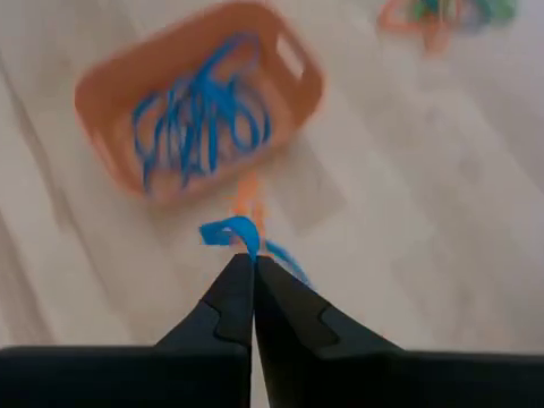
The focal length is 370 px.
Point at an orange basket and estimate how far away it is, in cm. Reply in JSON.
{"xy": [143, 71], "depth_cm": 27.2}
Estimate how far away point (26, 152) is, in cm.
28.8
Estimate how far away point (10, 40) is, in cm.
31.4
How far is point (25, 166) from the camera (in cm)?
28.5
